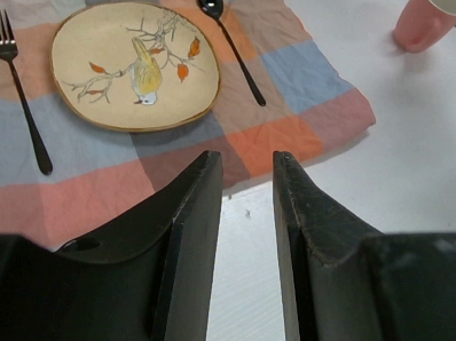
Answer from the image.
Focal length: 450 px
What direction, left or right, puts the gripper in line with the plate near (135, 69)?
left
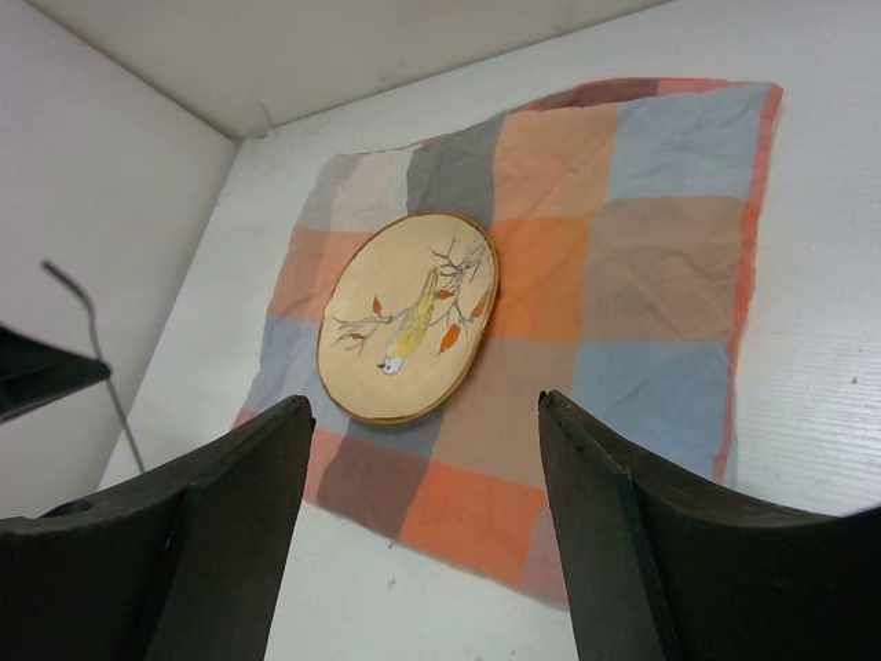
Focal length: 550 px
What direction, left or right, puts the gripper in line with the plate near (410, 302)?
left
